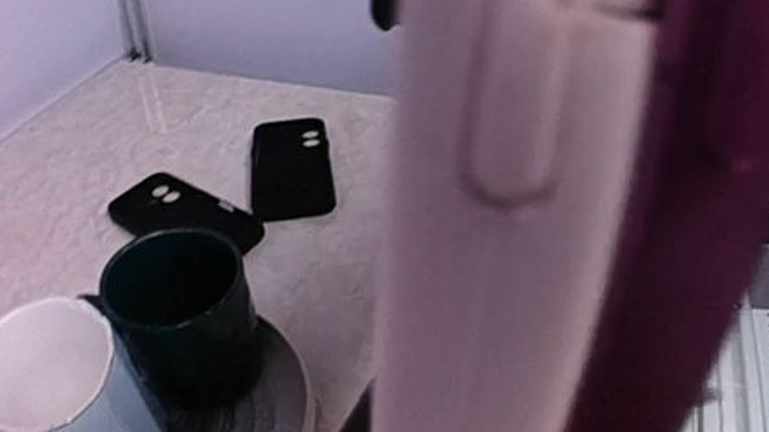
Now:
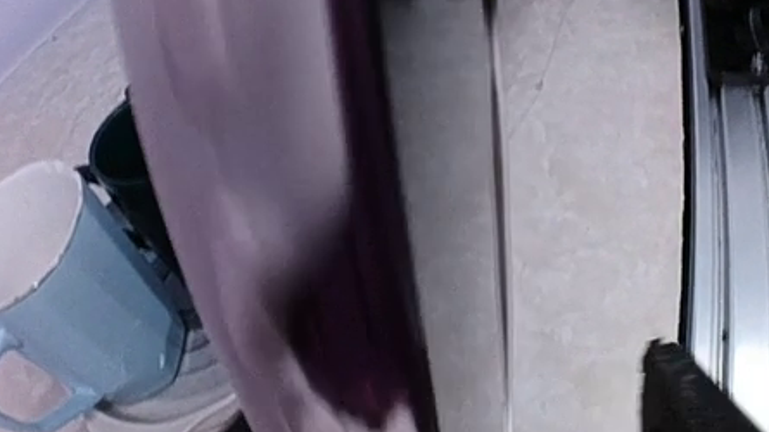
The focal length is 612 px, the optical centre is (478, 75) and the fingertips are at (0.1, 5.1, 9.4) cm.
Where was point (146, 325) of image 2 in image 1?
out of view
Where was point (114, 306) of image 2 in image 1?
out of view
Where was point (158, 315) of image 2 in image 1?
out of view
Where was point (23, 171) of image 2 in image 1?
[43, 302]
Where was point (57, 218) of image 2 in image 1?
[86, 358]
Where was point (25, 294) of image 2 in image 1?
[59, 426]
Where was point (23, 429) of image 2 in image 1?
out of view
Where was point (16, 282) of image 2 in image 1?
[46, 411]
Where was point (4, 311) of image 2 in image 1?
out of view
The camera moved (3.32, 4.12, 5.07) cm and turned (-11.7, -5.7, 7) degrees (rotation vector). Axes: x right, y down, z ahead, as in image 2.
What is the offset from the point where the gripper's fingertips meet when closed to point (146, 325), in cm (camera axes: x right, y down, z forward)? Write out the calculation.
Match in image 1: out of view, so can't triangulate
Depth ~ 23.3 cm
Right of the camera ~ -15.1 cm
Down from the camera ~ 11.4 cm
From the fingertips = (right, down, depth) - fingertips = (-15.1, 11.4, 23.3) - (0.1, 5.1, 9.4) = (-15.2, 6.3, 13.9) cm
Between the fingers? no
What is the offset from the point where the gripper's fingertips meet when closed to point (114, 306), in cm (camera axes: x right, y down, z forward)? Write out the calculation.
Match in image 1: out of view, so can't triangulate
Depth ~ 21.3 cm
Right of the camera ~ -15.3 cm
Down from the camera ~ 9.7 cm
From the fingertips = (right, down, depth) - fingertips = (-15.3, 9.7, 21.3) - (0.1, 5.1, 9.4) = (-15.4, 4.6, 11.9) cm
Between the fingers? no
